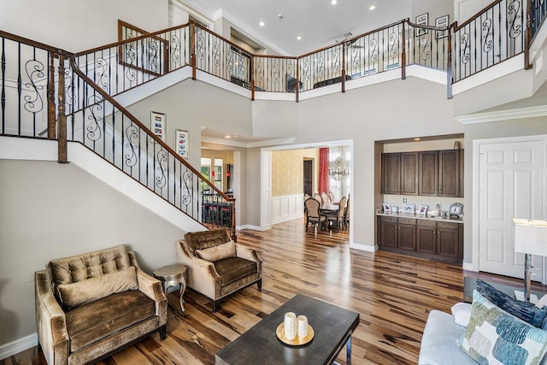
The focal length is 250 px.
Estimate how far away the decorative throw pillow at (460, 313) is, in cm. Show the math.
Endpoints: (464, 302), (464, 327)
Real size ≈ 20.4 cm
Apparent size = 327 - 302 = 25 px
Distance = focal length · real size / apparent size = 250 · 20.4 / 25 = 204.0 cm
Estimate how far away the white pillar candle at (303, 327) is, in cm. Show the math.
Endpoints: (302, 315), (302, 339)
Real size ≈ 18.5 cm
Apparent size = 339 - 315 = 24 px
Distance = focal length · real size / apparent size = 250 · 18.5 / 24 = 192.7 cm
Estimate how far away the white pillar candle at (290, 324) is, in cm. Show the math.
Endpoints: (290, 312), (289, 340)
Real size ≈ 21.8 cm
Apparent size = √((290 - 289)² + (340 - 312)²) = 28 px
Distance = focal length · real size / apparent size = 250 · 21.8 / 28 = 194.6 cm
